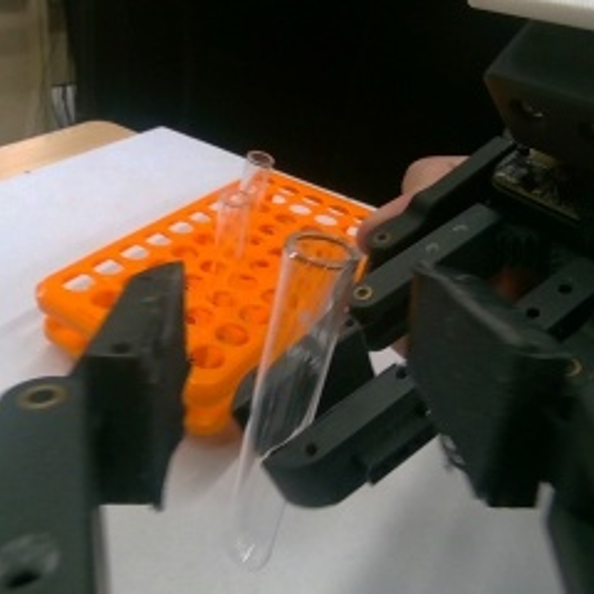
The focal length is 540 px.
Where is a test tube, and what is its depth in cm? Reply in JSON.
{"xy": [300, 337], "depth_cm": 11.4}
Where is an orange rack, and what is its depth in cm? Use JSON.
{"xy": [228, 303], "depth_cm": 30.7}
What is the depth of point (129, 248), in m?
0.331
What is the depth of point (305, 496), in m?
0.121
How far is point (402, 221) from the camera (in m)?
0.162
